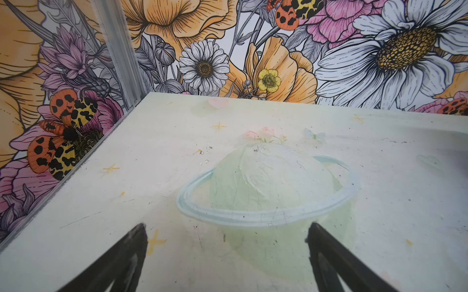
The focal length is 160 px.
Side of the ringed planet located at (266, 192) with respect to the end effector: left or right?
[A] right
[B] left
[A]
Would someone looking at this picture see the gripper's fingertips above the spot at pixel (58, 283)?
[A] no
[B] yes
[B]
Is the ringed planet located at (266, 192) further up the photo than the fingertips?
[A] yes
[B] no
[A]
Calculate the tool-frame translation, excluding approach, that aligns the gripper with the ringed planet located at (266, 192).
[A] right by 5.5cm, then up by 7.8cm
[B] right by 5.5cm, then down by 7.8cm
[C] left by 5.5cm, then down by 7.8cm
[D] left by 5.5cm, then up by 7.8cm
[B]
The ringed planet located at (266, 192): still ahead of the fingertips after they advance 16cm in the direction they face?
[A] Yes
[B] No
[B]
